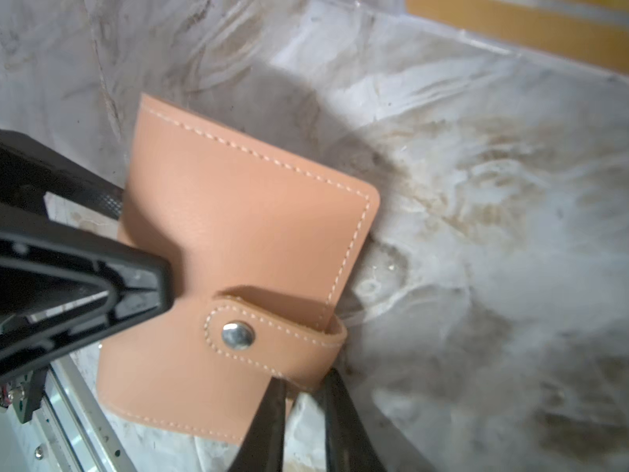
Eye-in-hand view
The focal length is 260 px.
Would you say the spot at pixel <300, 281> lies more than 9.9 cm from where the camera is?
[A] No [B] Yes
[A]
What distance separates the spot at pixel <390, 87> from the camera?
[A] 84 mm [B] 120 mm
[A]
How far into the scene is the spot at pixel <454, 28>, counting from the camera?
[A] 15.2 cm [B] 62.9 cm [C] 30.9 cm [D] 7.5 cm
[D]
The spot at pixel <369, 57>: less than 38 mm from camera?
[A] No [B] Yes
[A]
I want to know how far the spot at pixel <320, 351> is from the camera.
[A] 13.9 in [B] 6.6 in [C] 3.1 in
[C]
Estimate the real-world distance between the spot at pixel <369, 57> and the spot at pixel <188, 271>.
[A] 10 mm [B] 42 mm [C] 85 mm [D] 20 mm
[C]
